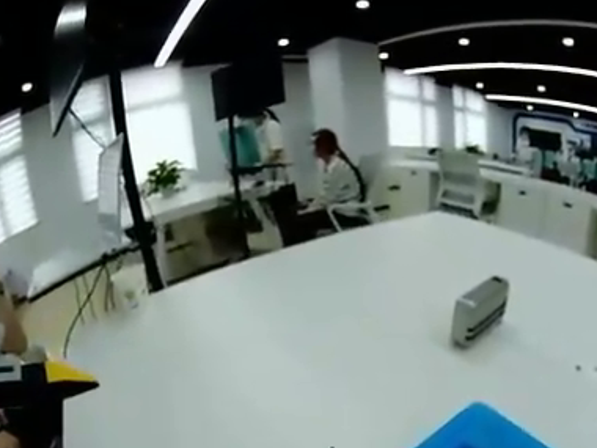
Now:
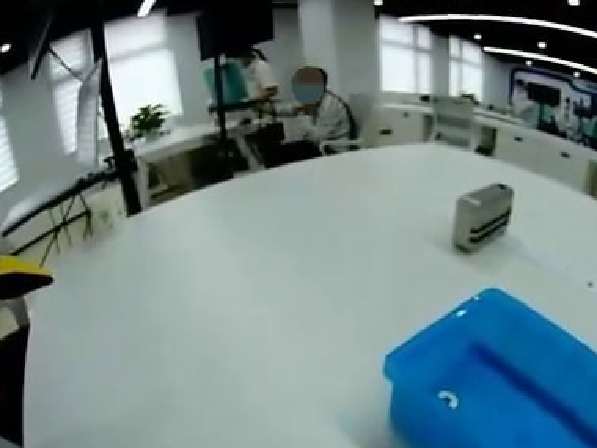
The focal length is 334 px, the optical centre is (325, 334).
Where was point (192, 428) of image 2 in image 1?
out of view
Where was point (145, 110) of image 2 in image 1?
[161, 166]
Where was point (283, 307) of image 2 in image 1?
[298, 410]
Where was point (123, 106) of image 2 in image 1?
[140, 161]
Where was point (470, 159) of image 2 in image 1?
[472, 229]
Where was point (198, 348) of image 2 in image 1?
[226, 446]
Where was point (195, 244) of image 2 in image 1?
[216, 336]
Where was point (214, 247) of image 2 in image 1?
[234, 341]
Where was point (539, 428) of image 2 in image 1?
out of view
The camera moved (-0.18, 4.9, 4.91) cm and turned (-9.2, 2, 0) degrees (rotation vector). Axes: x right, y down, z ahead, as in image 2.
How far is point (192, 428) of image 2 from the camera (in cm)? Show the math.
Match in image 1: out of view, so can't triangulate
Estimated depth ≈ 20.9 cm
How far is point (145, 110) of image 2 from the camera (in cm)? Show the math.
Match in image 1: (161, 166)
Lens distortion: too large to triangulate
Estimated depth ≈ 208.2 cm
